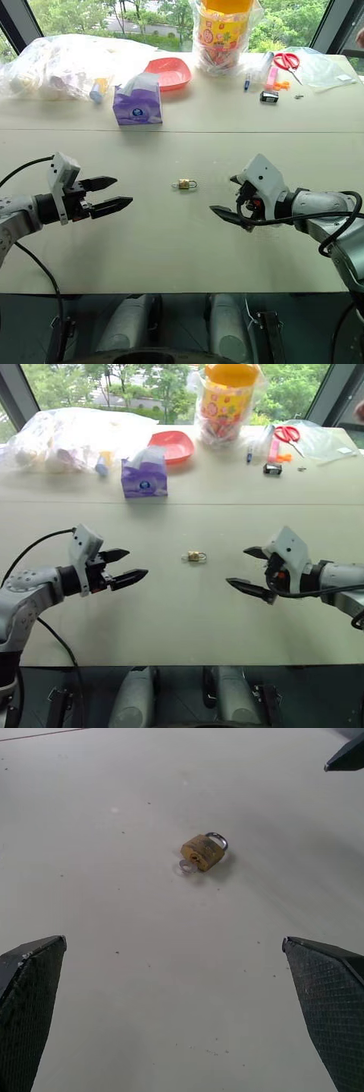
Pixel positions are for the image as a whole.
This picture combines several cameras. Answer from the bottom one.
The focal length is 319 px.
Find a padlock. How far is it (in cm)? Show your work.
Position in the image: (204, 851)
Edge pixels: (195, 837), (214, 865)
Size in the image = √((214 − 195)² + (865 − 837)²) = 34 px
Real size ≈ 2.5 cm
Distance = focal length × real size / size in the image = 319 × 2.5 / 34 = 23.5 cm
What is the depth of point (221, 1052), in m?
0.136
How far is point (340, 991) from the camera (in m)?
0.072
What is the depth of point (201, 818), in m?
0.263
